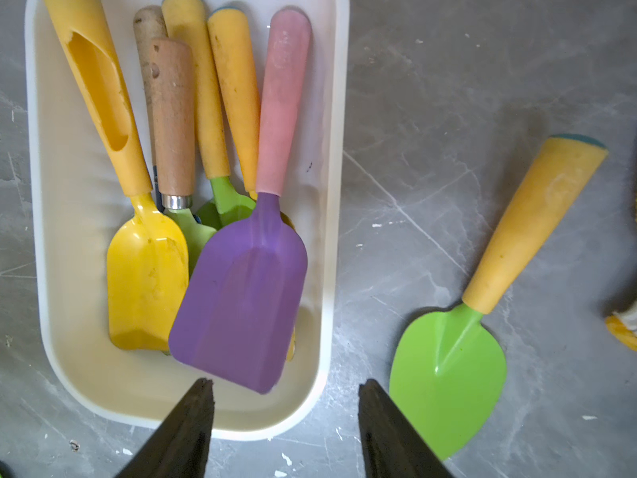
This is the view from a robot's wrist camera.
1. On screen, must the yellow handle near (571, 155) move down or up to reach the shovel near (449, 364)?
down
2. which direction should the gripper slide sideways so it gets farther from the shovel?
left
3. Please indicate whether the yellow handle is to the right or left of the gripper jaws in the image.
right
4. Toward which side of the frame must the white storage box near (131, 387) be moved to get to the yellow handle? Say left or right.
right
